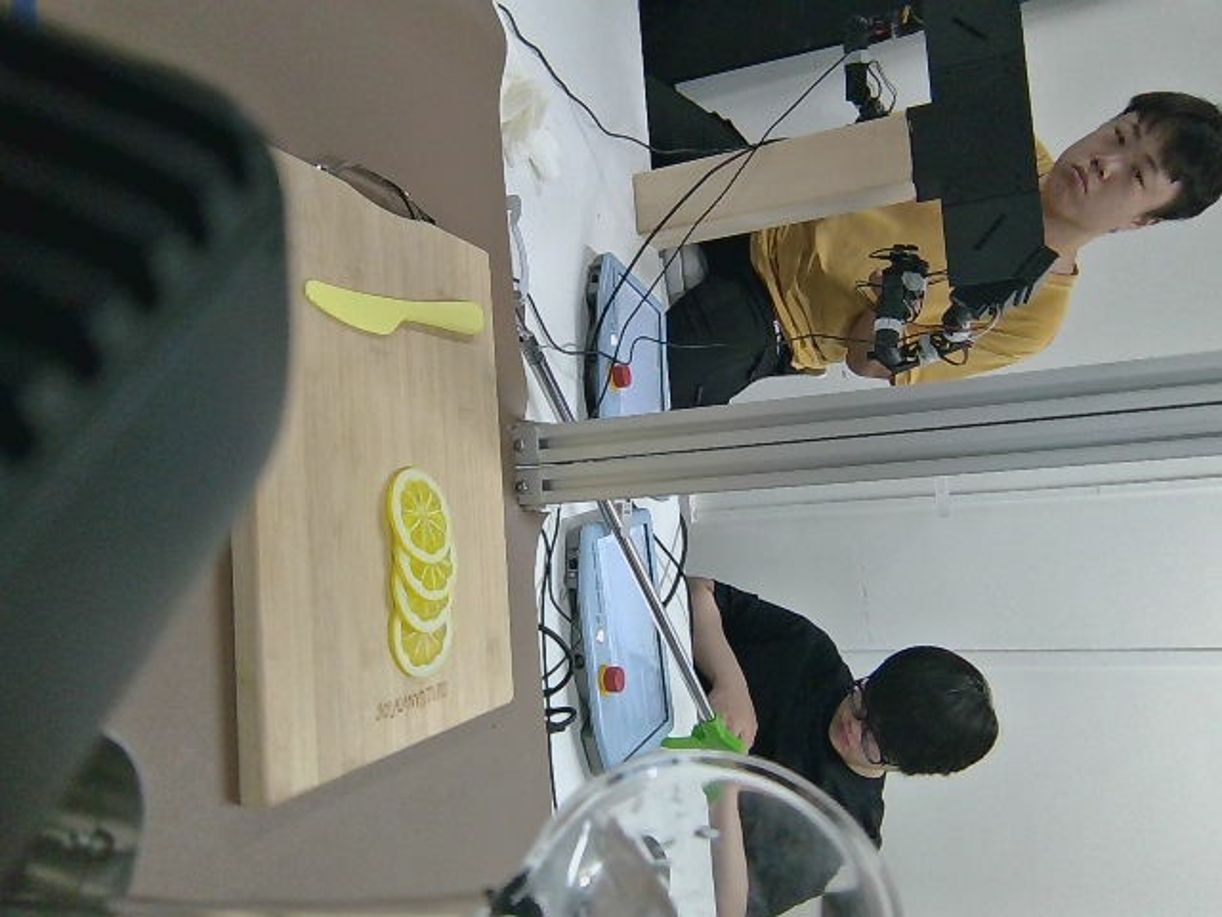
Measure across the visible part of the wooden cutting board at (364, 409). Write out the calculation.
Physical span ≈ 32.5 cm
Endpoints: (357, 193), (376, 760)
Span in pixels = sqrt((376 - 357)^2 + (760 - 193)^2) = 567 px
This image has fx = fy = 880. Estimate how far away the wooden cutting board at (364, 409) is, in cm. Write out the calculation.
Depth = focal length * physical span / span in pixels = 880 * 32.5 / 567 = 50.4 cm
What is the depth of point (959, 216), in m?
1.151
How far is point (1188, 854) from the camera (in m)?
2.159
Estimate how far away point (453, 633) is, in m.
0.570
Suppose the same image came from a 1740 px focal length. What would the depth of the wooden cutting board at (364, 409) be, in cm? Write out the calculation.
Depth = focal length * physical span / span in pixels = 1740 * 32.5 / 567 = 99.7 cm
